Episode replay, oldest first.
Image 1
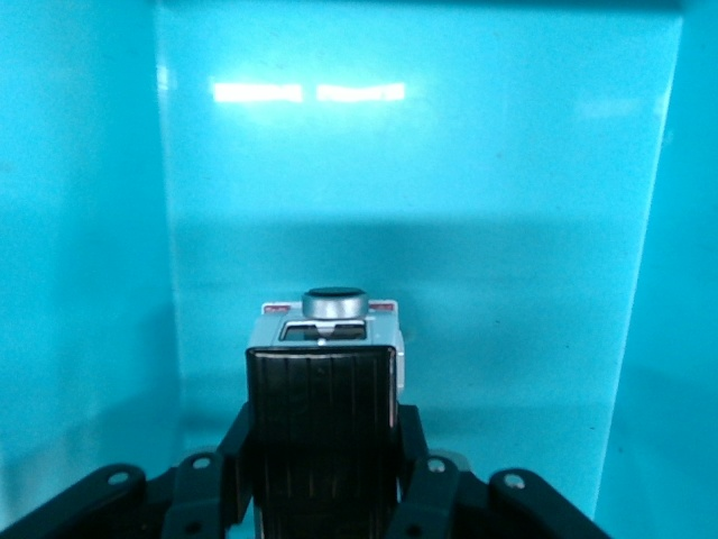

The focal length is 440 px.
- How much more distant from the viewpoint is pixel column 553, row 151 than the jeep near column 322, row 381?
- approximately 7.0cm
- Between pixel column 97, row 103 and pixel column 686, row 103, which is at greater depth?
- pixel column 686, row 103
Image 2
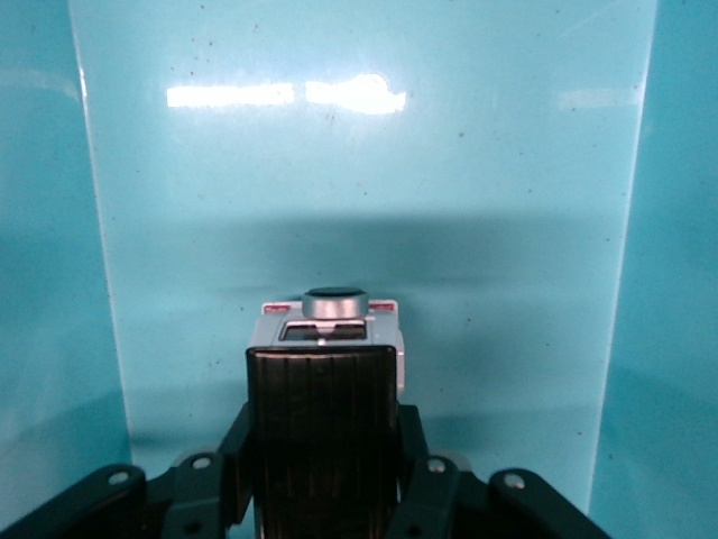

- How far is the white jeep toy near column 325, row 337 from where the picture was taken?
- approximately 12.5cm
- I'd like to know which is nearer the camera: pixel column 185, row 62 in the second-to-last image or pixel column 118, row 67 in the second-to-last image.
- pixel column 118, row 67 in the second-to-last image
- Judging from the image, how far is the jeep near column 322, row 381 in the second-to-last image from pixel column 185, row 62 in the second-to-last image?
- approximately 14.2cm
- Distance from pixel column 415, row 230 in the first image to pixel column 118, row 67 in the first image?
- approximately 13.0cm
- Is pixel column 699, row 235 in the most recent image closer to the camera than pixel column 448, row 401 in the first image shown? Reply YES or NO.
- YES
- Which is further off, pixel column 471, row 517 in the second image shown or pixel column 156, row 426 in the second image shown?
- pixel column 156, row 426 in the second image shown
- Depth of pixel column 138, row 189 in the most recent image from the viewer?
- approximately 17.1cm
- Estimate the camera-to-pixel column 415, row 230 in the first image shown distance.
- approximately 19.5cm
